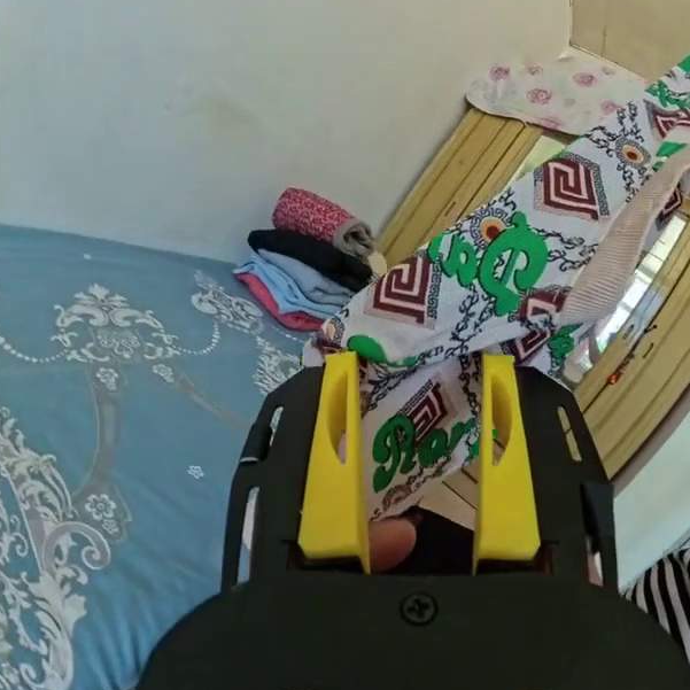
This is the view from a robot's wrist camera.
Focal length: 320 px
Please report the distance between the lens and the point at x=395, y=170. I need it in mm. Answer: The camera is 1479 millimeters from the point at x=395, y=170.
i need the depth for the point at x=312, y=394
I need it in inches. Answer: About 4.0 inches.
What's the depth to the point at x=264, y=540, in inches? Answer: It's roughly 2.6 inches from the lens.
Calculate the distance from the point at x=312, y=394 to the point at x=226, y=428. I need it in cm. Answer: It's about 49.4 centimeters.
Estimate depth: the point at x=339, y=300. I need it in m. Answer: Somewhere near 1.087 meters.
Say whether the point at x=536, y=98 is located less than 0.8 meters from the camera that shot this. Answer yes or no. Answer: No.
